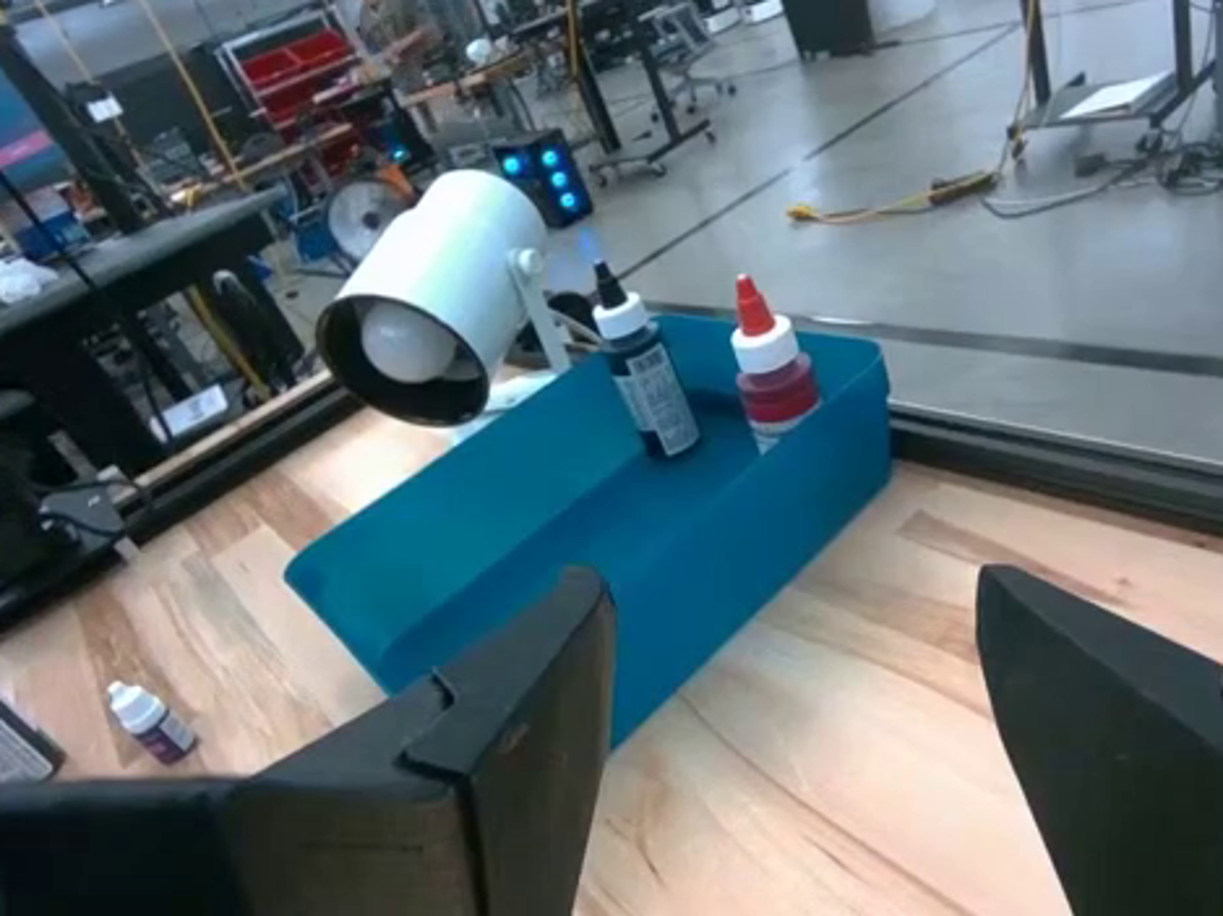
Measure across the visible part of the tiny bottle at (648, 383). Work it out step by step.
True size ~ 11.7 cm
Edge pixels: (596, 264), (679, 452)
Size in pixels = sqrt((679 - 596)**2 + (452 - 264)**2) = 206 px
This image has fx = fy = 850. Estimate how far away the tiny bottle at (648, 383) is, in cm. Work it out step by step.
Distance from the camera = focal length * true size / size in pixels = 850 * 11.7 / 206 = 48.3 cm
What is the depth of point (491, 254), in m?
0.54
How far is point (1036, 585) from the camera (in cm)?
9.7
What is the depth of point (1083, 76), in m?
3.30
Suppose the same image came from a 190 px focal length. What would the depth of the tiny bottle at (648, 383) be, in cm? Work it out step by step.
Distance from the camera = focal length * true size / size in pixels = 190 * 11.7 / 206 = 10.8 cm
